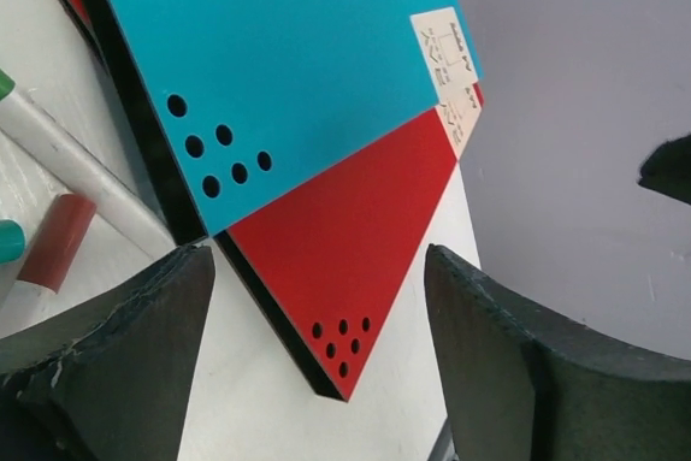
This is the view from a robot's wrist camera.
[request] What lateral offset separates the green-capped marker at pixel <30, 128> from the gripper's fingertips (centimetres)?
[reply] left by 8.6
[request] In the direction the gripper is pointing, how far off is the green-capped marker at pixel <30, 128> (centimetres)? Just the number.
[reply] 3.3
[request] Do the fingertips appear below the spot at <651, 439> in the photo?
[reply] no
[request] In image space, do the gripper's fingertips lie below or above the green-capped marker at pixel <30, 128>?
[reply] below
